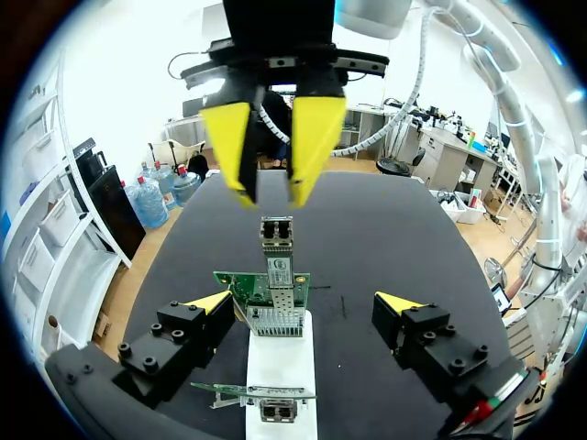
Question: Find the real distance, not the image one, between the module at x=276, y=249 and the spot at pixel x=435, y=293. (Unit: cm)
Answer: Roughly 30.8 centimeters.

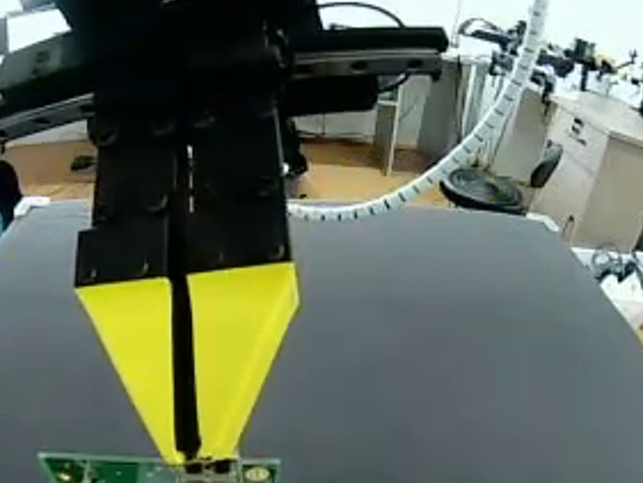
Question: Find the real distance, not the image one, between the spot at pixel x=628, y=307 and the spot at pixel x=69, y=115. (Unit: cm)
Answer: Roughly 198.6 centimeters.

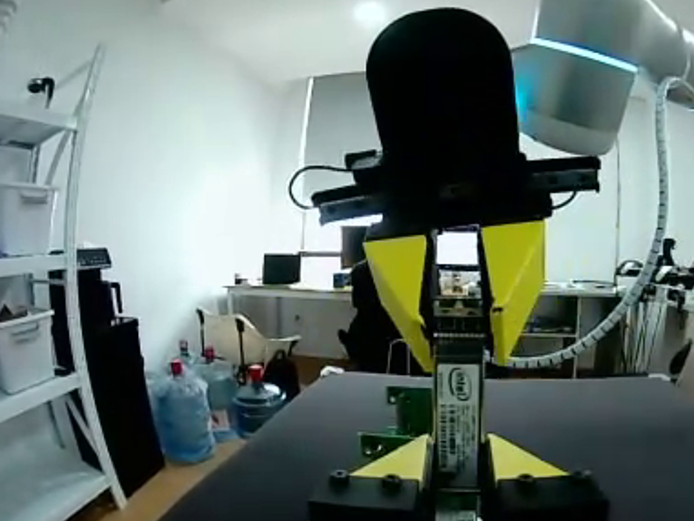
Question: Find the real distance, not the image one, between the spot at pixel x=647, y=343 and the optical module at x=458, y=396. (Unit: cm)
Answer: Roughly 260.8 centimeters.

